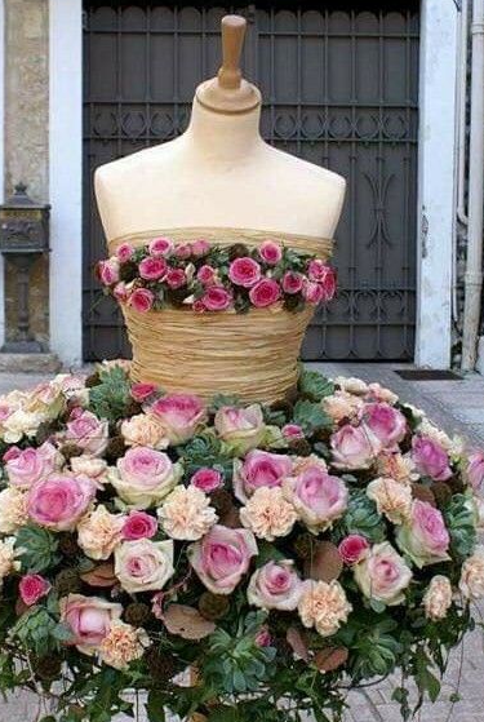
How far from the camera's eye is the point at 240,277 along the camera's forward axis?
77.8 inches

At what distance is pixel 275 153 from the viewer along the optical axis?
2.19 metres

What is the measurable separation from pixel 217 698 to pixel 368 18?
7.41 metres

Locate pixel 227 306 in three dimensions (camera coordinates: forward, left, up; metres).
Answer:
(1.99, 0.02, 0.08)

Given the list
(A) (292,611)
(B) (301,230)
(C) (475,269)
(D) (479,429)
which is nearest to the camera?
(A) (292,611)

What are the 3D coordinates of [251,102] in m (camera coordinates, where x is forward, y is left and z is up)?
(2.17, -0.01, 0.43)

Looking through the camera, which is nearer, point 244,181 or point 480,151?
point 244,181

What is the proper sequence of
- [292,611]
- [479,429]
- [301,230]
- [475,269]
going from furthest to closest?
[475,269] > [479,429] > [301,230] > [292,611]

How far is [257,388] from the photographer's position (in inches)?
81.4

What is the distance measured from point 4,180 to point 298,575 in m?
6.82

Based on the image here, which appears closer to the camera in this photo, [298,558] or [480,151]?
[298,558]

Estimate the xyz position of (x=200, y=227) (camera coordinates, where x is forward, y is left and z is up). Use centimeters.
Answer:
(206, 7, 21)

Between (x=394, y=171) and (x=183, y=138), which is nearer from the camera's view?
(x=183, y=138)

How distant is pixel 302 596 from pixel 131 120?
7.09 meters

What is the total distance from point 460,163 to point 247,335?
676 cm

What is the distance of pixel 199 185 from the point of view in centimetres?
210

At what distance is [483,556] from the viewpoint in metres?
1.96

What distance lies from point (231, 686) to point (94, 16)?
732 cm

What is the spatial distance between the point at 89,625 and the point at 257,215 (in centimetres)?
72

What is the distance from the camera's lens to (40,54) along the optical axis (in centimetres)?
822

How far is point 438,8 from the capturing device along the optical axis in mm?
8454

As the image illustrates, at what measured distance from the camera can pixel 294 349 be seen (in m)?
2.14

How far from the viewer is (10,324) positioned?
8291 millimetres
